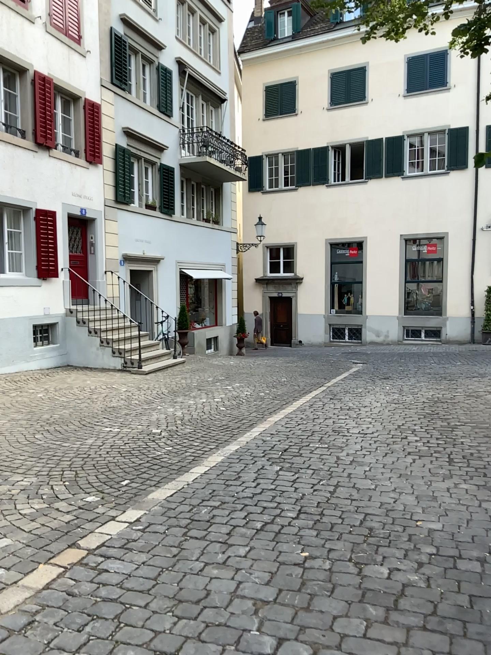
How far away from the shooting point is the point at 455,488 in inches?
153

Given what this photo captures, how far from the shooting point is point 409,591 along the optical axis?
2535 millimetres

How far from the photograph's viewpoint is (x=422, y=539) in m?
3.08

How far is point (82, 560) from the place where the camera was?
2.87 meters

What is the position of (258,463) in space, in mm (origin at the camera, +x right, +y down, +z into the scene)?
(99, 1159, 4586)

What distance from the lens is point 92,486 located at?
13.1ft

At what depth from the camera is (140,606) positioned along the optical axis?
2412mm

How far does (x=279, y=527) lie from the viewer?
3275 mm

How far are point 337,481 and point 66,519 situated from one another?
1.95 metres

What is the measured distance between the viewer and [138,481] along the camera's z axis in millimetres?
4137

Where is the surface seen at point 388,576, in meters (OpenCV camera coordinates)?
(0.70, 1.23, 2.68)

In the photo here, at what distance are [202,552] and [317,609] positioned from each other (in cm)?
78

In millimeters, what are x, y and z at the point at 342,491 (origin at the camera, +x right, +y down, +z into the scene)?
(688, 1184, 3891)

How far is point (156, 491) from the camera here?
12.9 feet
